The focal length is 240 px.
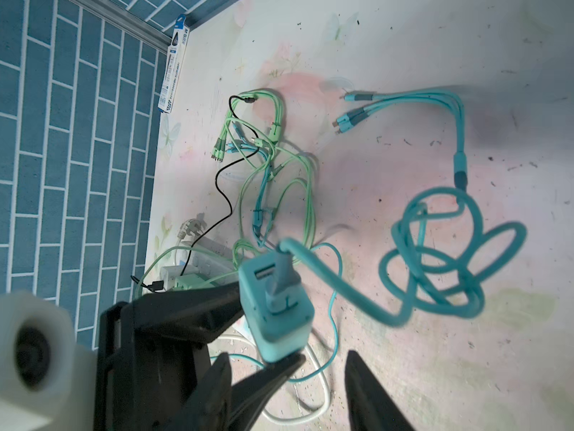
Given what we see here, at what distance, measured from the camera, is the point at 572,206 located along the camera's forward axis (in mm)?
177

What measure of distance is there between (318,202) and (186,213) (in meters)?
0.338

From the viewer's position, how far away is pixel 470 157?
21.7 cm

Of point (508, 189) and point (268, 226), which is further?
point (268, 226)

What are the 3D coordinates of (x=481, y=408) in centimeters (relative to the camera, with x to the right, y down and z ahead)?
(16.2, 15.1, 19.8)

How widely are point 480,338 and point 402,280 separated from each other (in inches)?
2.85

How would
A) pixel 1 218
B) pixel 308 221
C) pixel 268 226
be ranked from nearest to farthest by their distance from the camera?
pixel 308 221 < pixel 268 226 < pixel 1 218

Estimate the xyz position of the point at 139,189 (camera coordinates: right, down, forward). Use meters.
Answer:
(-0.415, -0.067, 0.681)

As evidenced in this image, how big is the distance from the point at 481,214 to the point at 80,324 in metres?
0.860

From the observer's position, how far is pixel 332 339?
0.287 m

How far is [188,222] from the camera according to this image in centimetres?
47.2

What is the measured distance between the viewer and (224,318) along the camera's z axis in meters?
0.142

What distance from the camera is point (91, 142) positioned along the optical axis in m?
0.588

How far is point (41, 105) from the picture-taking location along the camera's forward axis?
1.705 feet

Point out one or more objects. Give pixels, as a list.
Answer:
- block (275, 298)

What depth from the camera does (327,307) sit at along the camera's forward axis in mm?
295

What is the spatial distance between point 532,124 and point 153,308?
0.295 m

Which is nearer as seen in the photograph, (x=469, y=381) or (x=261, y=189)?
(x=469, y=381)
